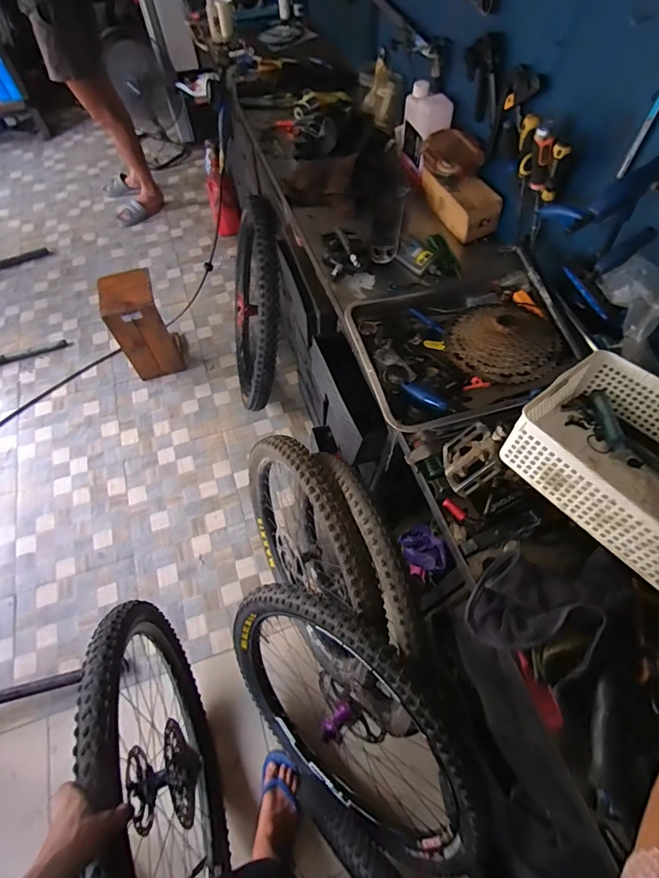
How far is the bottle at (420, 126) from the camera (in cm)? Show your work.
Opposite edges: (418, 80), (418, 170)
True span ≈ 22.1 cm
Apparent span = 170 − 80 = 90 px
Focal length ≈ 420 px
Distance from the camera = focal length × true span ÷ apparent span = 420 × 22.1 ÷ 90 = 103.1 cm
